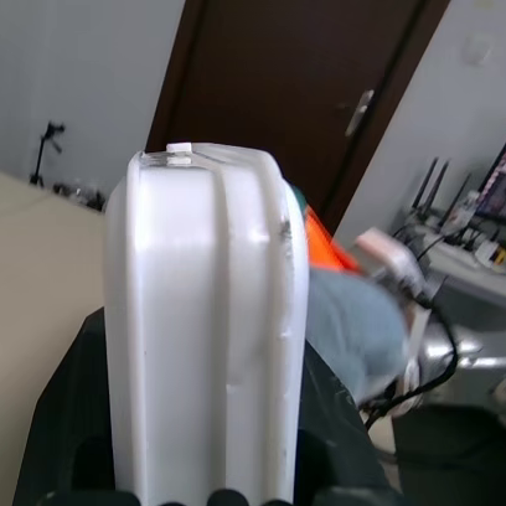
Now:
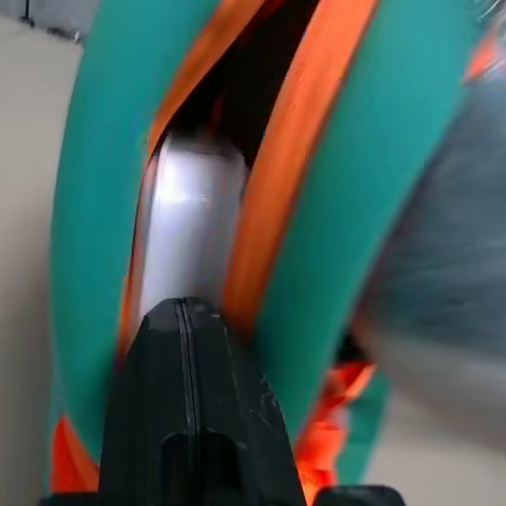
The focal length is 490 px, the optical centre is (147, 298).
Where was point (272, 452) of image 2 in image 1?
on the gripper
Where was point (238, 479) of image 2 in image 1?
on the gripper
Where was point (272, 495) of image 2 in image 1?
on the gripper
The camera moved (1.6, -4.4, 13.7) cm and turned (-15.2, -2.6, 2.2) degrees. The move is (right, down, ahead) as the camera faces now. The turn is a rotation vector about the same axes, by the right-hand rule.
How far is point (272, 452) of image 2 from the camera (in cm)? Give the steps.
Same point in image 1: it moves with the camera, so can't triangulate
Estimated depth ≈ 7.3 cm
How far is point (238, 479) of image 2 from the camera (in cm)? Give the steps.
Same point in image 1: it moves with the camera, so can't triangulate
Estimated depth ≈ 7.0 cm
